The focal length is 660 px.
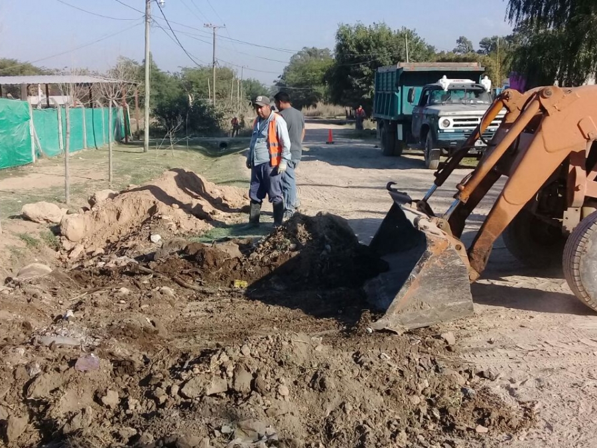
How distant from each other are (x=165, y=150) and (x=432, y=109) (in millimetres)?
11790

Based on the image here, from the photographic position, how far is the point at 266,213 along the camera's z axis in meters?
10.8

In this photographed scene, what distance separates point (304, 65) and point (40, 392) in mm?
77862

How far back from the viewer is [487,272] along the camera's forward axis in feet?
23.8

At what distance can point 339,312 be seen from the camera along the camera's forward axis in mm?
5929

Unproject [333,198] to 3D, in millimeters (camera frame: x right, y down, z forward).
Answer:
(674, -499, 12813)

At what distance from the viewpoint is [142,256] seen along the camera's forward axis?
7.98 m

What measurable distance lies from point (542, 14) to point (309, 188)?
9339 millimetres

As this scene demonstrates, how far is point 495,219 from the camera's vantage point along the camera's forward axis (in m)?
5.67

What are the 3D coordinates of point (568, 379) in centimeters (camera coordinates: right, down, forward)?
(187, 108, 455)

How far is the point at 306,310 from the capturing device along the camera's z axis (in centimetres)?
600

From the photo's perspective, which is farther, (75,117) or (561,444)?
(75,117)

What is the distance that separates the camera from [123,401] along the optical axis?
4.15 meters

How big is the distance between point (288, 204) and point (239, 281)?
2.89 metres

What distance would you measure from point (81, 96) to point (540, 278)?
88.3 ft

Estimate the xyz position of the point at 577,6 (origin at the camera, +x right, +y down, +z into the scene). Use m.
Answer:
(7.37, -5.73, 17.35)

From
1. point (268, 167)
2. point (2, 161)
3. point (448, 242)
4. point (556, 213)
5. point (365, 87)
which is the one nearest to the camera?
point (448, 242)

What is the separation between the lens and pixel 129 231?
9519 millimetres

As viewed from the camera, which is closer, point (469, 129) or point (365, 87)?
point (469, 129)

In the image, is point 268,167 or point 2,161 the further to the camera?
point 2,161

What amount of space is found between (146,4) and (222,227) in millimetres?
19634

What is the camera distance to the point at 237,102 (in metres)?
41.0

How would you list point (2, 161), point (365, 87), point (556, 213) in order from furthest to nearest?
point (365, 87) → point (2, 161) → point (556, 213)
